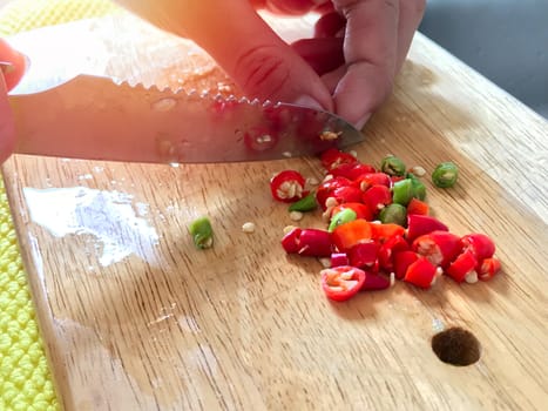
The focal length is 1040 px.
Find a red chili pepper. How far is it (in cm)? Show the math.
Position in the image: (308, 242)
Edges: (282, 240), (331, 244)
Apparent size = sqrt((331 - 282)^2 + (244 - 240)^2) = 49 px
Physical size ≈ 1.6 cm
Depth = focal length * physical size / apparent size = 1040 * 1.6 / 49 = 34.0 cm
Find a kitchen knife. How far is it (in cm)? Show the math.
Position in the image: (168, 125)
Edges: (17, 118), (362, 135)
Apparent size = sqrt((362 - 17)^2 + (135 - 118)^2) = 345 px
Physical size ≈ 11.6 cm
Depth = focal length * physical size / apparent size = 1040 * 11.6 / 345 = 35.0 cm
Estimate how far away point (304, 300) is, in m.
0.32
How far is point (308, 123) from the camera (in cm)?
36.5
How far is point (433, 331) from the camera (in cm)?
31.1
